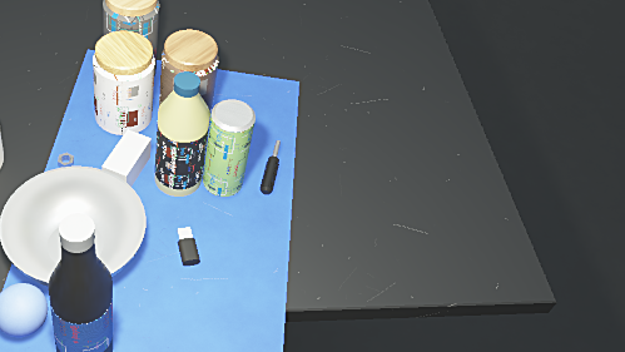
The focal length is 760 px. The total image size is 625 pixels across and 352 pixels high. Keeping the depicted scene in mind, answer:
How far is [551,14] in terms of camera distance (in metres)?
2.720

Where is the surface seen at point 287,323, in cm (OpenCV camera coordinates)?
(-5.9, 33.4, 175.7)

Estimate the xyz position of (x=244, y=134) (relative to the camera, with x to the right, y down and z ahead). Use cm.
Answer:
(-8.0, -4.9, 89.5)

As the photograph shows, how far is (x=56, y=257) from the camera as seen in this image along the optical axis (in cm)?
87.6

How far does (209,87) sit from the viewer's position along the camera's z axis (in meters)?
0.992

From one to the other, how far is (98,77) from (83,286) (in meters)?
0.350

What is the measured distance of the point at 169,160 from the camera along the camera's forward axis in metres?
0.918

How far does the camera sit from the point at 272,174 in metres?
1.002

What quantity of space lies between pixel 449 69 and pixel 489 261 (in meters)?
0.358

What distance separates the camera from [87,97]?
104.8 cm

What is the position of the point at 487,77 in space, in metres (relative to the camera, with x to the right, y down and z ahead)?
(0.546, -0.312, 2.441)

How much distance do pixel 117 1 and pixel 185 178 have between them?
25.1 centimetres

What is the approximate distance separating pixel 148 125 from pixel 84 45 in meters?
0.188

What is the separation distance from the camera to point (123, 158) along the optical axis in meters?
0.941

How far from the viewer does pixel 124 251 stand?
0.886 m

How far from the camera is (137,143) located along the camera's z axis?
3.152ft

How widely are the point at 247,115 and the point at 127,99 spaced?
174 mm
